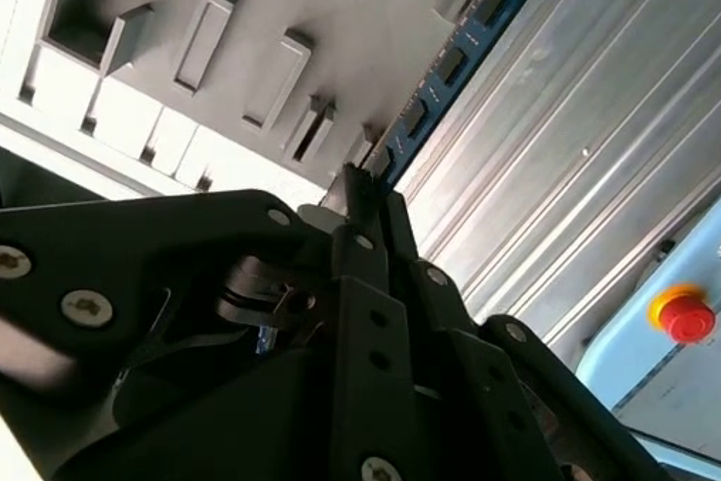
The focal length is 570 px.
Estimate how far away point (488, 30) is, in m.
0.138
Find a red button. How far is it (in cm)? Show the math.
Position in the image: (686, 317)
Edges: (669, 301), (705, 337)
Size in the image = sqrt((705 - 669)^2 + (337 - 301)^2) = 51 px
Real size: about 2.9 cm
Depth = focal length * real size / size in the image = 570 * 2.9 / 51 = 32.4 cm
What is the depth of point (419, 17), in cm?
30.5
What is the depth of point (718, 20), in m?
0.306
